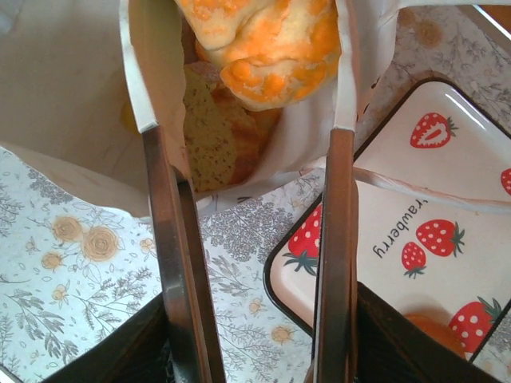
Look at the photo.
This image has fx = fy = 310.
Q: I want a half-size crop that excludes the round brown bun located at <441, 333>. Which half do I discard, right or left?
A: right
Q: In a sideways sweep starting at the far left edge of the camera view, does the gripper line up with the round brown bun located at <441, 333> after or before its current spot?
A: after
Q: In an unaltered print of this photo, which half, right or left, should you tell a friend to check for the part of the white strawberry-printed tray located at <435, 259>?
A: right
